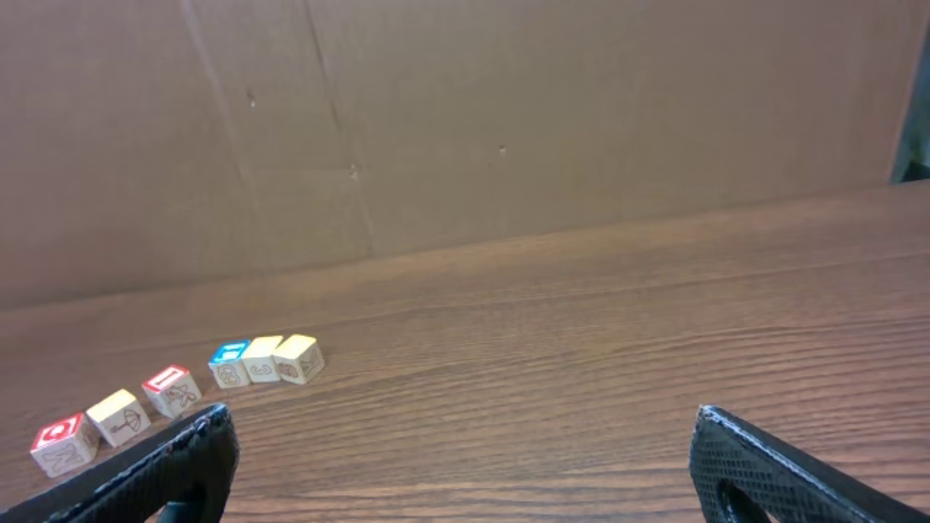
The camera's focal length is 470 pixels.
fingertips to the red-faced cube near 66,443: 42.6 centimeters
